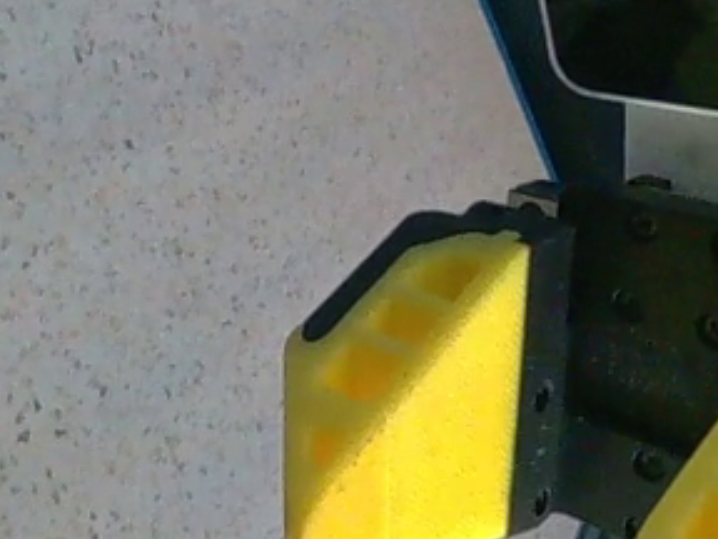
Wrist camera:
Query: Report the depth value at the point at 173,265.
Result: approximately 330 mm
Query: which is nearer, the point at 631,108 or the point at 133,313
Result: the point at 631,108
Query: Could you estimate how far the point at 567,290 is from the camera?
Result: approximately 174 mm
Query: camera to the point at 534,63 distance pls
Result: approximately 700 mm
Query: Please compare the point at 195,360 and the point at 300,370 and say which is nearer to the camera.
Result: the point at 300,370
Query: Estimate, in the real 3D scene, the distance from the point at 631,108 to the point at 133,313.
Result: approximately 183 mm
